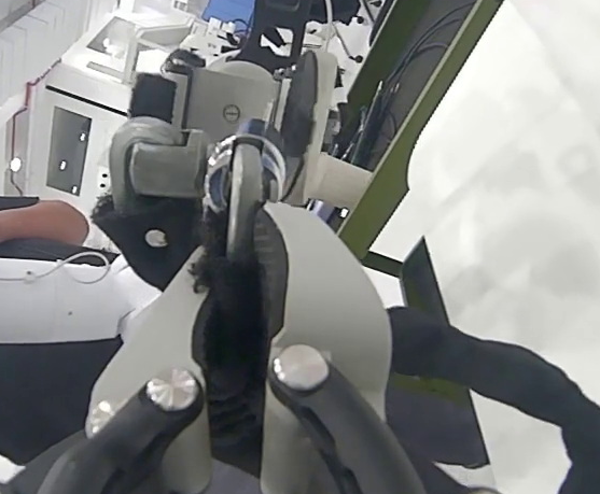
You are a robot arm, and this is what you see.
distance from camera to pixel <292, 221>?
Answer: 11.8 centimetres
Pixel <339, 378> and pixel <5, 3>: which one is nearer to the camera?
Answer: pixel <339, 378>
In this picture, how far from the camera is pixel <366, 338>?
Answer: 10.1 centimetres
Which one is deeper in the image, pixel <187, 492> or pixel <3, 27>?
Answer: pixel <3, 27>
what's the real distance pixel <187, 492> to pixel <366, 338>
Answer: 4.3 centimetres
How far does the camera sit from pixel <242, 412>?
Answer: 12.3 centimetres
